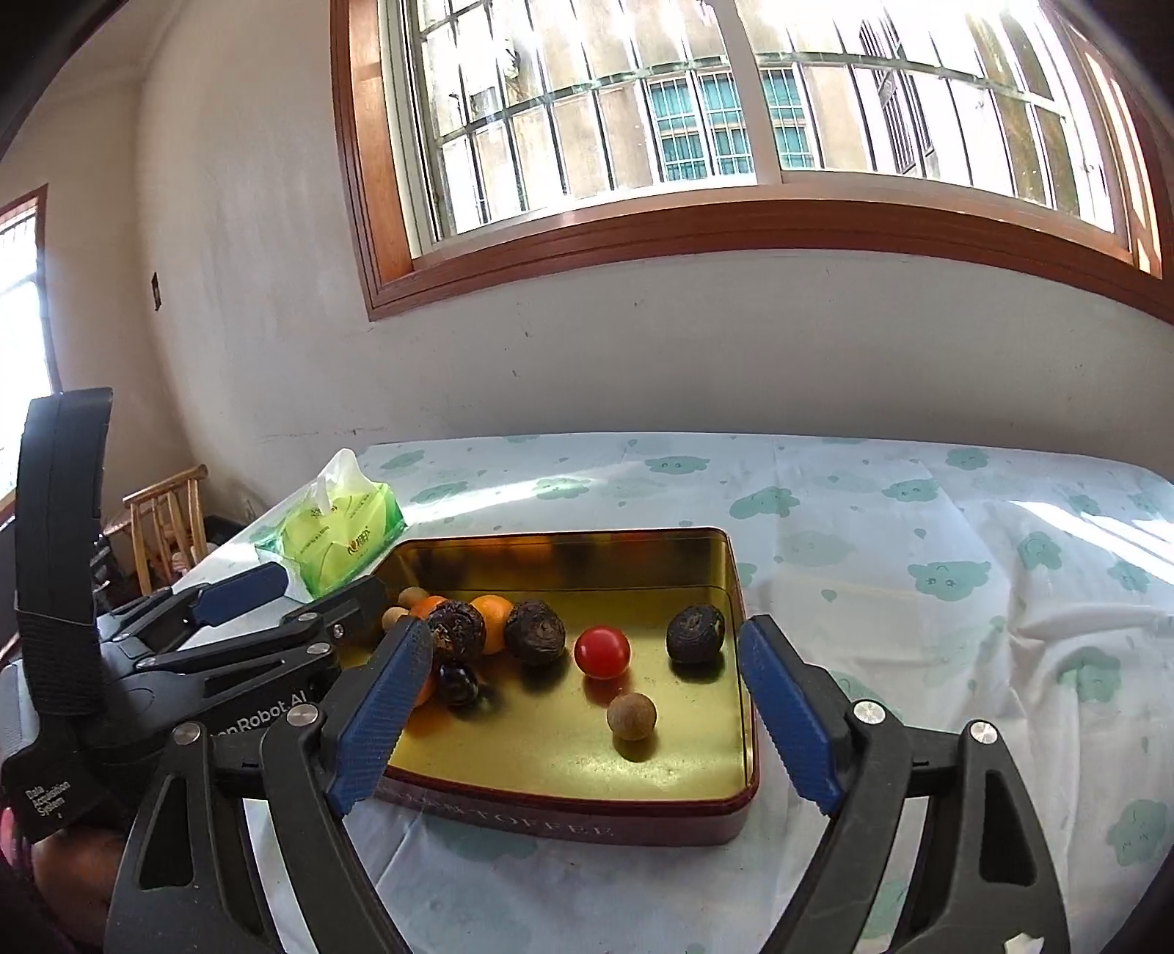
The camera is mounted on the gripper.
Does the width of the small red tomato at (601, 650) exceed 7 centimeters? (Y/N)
N
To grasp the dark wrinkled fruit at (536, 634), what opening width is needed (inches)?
1.4 inches
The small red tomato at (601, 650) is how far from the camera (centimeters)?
23.3 centimeters
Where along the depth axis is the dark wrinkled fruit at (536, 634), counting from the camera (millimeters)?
248 millimeters
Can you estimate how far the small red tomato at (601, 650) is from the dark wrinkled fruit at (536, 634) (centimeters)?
4.0 centimeters
